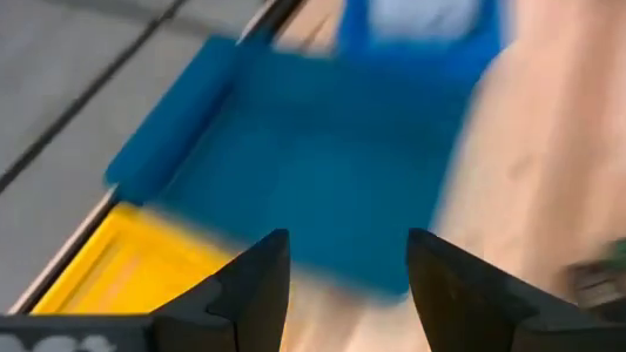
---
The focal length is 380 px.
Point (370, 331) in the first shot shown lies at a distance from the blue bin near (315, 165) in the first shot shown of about 15cm.
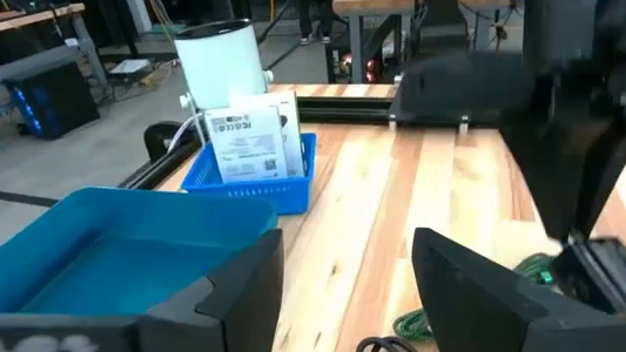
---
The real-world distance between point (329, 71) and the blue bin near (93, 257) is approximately 244cm.
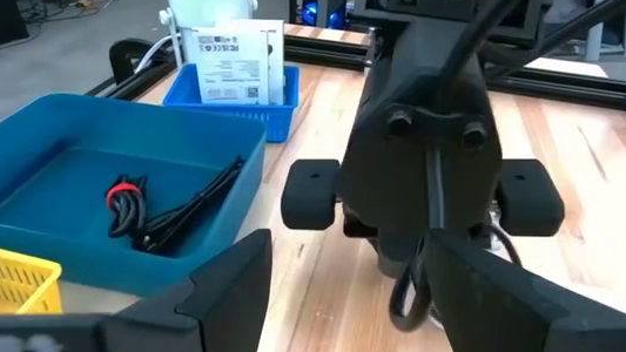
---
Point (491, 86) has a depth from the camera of 61cm.
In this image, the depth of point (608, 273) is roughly 33cm.
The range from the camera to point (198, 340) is 6cm.
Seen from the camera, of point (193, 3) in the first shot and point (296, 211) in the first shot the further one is point (193, 3) in the first shot.
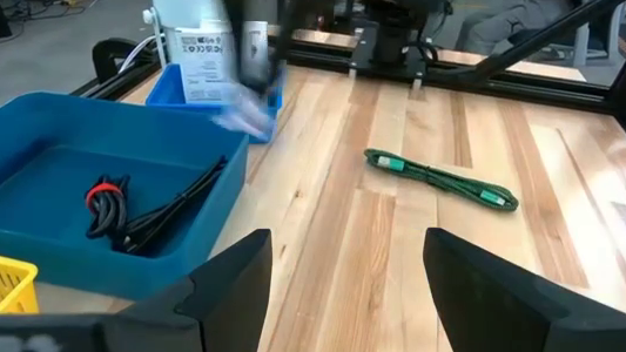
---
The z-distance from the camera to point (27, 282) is 24cm.
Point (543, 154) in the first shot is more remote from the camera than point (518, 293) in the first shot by 25cm.
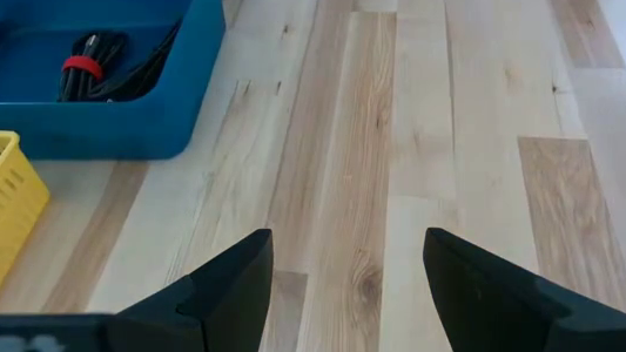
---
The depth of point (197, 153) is 29cm.
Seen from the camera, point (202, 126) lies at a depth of 30cm.
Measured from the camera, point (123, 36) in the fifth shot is 36cm away.
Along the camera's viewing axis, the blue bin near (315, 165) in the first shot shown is 35cm out.
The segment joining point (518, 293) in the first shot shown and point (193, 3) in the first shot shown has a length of 232cm.
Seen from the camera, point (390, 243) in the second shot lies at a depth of 40cm.
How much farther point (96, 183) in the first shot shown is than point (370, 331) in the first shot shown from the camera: 125cm.
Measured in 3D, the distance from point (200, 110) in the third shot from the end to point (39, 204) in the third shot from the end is 18cm.
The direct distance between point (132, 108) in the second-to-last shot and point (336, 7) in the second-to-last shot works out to 27cm.
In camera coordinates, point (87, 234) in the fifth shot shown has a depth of 25cm.
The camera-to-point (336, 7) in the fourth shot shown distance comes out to 21cm.
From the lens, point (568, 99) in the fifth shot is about 28cm away.
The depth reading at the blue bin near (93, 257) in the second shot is 43cm.
